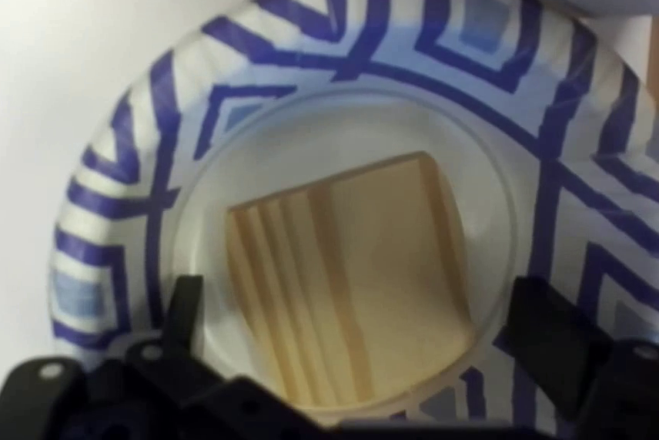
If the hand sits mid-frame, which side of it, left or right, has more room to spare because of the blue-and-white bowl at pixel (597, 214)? left
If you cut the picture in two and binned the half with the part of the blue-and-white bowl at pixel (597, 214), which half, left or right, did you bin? right
